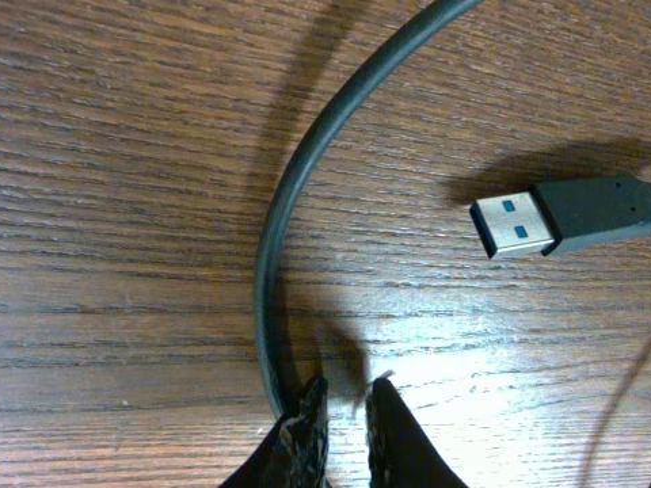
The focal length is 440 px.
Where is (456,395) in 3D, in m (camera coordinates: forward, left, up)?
(0.107, -0.033, -0.038)

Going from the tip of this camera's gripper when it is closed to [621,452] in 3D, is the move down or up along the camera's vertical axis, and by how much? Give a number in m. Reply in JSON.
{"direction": "down", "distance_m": 0.032}

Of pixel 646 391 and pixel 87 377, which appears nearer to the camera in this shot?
pixel 87 377

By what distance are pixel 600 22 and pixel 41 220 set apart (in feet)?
0.36

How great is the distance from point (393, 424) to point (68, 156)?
2.65 inches

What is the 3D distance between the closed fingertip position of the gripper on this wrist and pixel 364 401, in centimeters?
0.7

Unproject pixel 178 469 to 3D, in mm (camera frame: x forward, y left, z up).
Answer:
(96, 31, -48)

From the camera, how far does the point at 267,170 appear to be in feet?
0.26

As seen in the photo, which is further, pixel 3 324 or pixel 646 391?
pixel 646 391

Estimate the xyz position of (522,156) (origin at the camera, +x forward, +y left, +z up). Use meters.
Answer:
(0.090, -0.042, 0.018)

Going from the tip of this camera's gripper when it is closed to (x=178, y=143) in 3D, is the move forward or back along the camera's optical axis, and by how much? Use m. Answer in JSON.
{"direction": "back", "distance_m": 0.020}

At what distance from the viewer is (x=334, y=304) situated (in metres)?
0.09

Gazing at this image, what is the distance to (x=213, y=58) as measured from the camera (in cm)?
7.2

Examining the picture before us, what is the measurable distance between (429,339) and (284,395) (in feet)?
0.11

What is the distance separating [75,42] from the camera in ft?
0.22

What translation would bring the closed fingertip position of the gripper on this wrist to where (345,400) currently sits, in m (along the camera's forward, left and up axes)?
(0.005, 0.002, -0.002)

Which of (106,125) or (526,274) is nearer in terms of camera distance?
(106,125)

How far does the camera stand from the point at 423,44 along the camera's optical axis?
7.8cm

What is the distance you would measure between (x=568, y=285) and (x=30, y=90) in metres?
0.12

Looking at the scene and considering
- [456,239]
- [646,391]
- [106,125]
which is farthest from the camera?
[646,391]

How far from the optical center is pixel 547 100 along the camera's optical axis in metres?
0.09

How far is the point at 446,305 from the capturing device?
9.8 centimetres

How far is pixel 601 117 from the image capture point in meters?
0.09

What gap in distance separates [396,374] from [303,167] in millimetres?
53

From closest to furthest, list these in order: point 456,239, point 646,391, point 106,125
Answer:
point 106,125
point 456,239
point 646,391

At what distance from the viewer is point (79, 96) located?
0.07 metres

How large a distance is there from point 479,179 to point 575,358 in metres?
0.06
